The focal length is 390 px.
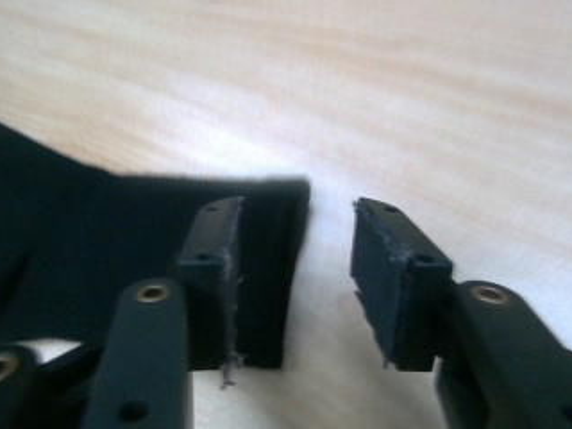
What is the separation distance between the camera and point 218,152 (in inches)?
7.07

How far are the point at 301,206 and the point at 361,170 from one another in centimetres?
3.1

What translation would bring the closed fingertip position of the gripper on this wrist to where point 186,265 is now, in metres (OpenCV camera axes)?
(-0.020, 0.003, -0.040)

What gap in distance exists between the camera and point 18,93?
0.217 meters

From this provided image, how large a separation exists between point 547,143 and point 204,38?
180 millimetres

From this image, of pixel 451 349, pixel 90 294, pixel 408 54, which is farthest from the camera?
pixel 408 54

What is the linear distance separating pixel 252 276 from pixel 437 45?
0.149 meters

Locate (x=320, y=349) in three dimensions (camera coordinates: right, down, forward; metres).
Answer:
(0.012, 0.046, 0.134)

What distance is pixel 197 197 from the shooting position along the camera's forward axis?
6.54 inches

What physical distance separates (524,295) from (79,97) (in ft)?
0.752

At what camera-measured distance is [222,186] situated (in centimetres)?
16.9

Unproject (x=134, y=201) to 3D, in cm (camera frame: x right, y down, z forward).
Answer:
(-6.7, -0.6, 16.8)

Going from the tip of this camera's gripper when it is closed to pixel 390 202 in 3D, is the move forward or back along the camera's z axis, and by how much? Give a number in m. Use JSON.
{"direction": "forward", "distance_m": 0.046}

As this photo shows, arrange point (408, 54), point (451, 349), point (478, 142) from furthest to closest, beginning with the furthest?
point (408, 54), point (478, 142), point (451, 349)

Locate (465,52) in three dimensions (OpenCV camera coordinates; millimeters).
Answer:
(87, -79, 195)

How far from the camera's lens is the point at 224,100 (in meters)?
0.196

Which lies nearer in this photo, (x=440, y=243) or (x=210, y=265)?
(x=210, y=265)

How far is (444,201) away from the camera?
15.7cm

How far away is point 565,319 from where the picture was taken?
13.3 centimetres

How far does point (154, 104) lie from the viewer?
0.200 metres

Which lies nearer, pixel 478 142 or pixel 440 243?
pixel 440 243

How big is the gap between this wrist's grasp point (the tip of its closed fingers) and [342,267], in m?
0.042

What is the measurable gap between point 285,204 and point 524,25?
0.503ft

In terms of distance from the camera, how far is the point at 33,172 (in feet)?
0.594

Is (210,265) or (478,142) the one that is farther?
(478,142)

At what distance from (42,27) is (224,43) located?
134 mm

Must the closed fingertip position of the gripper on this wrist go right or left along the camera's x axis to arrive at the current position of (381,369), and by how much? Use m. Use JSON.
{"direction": "right", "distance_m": 0.030}
